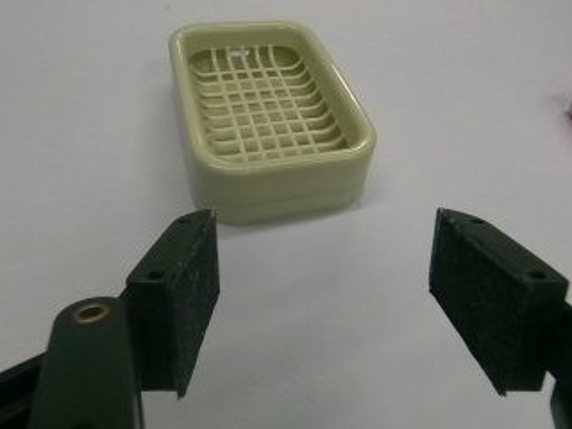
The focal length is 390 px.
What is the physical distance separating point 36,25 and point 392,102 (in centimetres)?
24.7

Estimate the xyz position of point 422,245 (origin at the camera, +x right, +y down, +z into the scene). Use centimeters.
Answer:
(6.4, 1.5, 18.1)

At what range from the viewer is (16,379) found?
0.202 ft

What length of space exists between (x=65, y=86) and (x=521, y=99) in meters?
0.294

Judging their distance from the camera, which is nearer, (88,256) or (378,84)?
(88,256)

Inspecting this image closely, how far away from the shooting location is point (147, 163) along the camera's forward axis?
0.643 feet

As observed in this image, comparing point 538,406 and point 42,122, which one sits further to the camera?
point 42,122

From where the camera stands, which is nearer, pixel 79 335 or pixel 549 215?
pixel 79 335

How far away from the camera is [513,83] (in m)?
0.278

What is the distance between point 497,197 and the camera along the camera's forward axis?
205 mm

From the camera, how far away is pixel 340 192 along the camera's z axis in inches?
7.15

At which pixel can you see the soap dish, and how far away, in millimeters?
(272,115), 206 millimeters

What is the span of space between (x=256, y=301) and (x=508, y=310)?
10.1 centimetres

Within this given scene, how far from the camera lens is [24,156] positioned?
191mm

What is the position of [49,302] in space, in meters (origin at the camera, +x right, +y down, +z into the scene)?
(-0.091, 0.034, 0.147)

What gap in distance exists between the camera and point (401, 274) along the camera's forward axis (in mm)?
171

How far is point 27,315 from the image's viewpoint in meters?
0.144

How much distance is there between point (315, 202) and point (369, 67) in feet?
0.463
